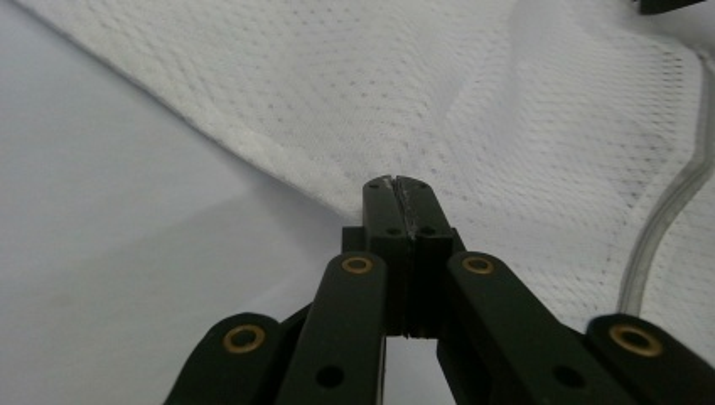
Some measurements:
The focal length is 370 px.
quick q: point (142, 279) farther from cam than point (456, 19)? nope
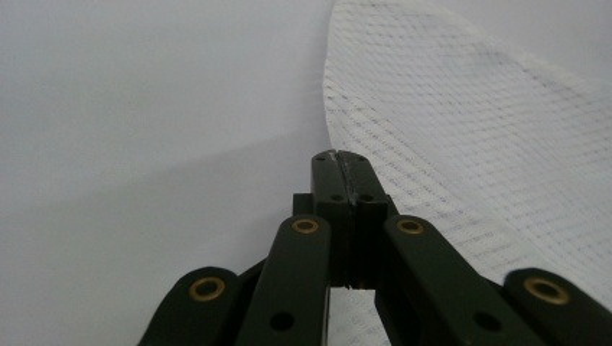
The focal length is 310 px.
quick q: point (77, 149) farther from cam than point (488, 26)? nope
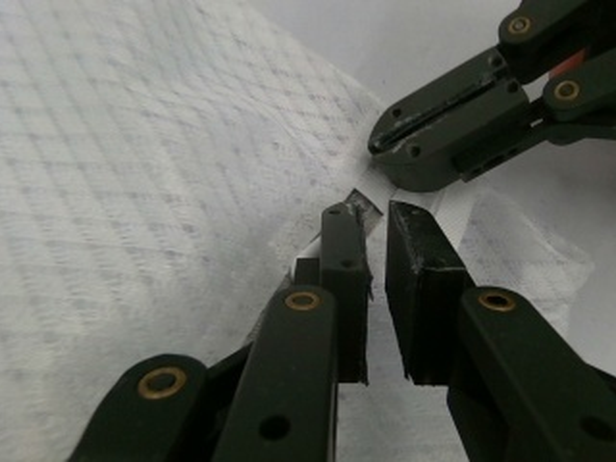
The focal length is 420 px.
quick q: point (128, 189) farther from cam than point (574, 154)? nope
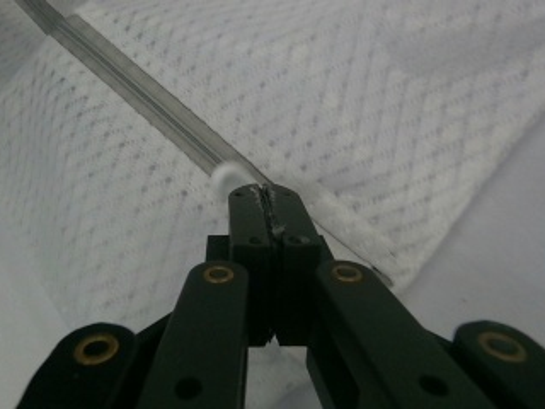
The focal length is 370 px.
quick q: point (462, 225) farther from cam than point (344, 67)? nope
